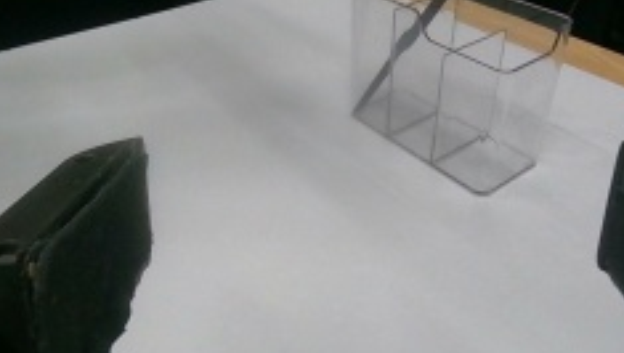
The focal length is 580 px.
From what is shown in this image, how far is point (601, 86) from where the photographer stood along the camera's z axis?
45.7cm

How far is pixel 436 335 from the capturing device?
0.908 ft

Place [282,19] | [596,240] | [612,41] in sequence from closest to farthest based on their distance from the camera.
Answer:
[596,240]
[282,19]
[612,41]

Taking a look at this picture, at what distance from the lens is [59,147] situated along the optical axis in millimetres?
406

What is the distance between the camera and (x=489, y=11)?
0.36m

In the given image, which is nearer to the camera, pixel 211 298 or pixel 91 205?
pixel 91 205

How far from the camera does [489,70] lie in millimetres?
306

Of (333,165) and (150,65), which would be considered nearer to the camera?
(333,165)

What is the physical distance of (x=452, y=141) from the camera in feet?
1.16

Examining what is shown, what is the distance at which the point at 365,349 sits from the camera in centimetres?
27.2

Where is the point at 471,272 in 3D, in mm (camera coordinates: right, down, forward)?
(84, 50, 306)

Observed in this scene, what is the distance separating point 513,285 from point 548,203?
0.07m

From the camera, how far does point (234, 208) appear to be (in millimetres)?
352

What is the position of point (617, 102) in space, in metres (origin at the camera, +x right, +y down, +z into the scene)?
(0.235, -0.057, 0.437)

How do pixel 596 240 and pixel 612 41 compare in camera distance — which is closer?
pixel 596 240

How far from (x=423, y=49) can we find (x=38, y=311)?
30.2 centimetres

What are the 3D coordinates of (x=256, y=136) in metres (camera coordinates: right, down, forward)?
(-0.040, -0.029, 0.413)

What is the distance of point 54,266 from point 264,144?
0.34 m

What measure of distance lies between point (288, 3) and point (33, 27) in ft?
2.59

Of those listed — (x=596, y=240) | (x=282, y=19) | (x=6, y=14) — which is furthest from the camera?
(x=6, y=14)

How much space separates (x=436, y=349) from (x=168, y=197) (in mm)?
185

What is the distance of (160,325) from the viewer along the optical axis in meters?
0.29

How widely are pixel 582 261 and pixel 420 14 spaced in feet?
0.59
